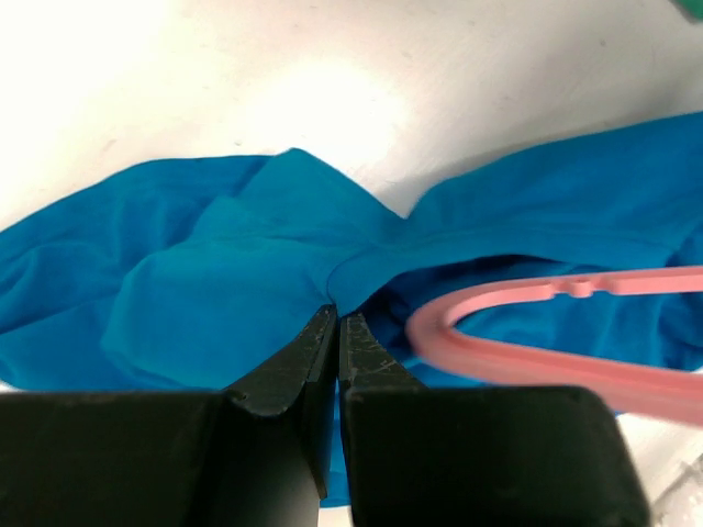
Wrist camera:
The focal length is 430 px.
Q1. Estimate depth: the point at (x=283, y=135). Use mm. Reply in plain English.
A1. Seen from the camera, the point at (x=283, y=135) lies at a depth of 273 mm.

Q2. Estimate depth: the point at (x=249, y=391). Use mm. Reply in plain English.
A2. Seen from the camera, the point at (x=249, y=391) lies at a depth of 76 mm.

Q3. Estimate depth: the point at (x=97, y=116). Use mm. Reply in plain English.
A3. Seen from the camera, the point at (x=97, y=116) lies at a depth of 272 mm.

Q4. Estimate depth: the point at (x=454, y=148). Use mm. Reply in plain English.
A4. Seen from the camera, the point at (x=454, y=148) lies at a depth of 273 mm.

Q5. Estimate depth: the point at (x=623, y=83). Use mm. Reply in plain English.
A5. Seen from the camera, the point at (x=623, y=83) lies at a depth of 271 mm.

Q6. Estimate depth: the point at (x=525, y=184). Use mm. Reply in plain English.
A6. Seen from the camera, the point at (x=525, y=184) lies at a depth of 248 mm.

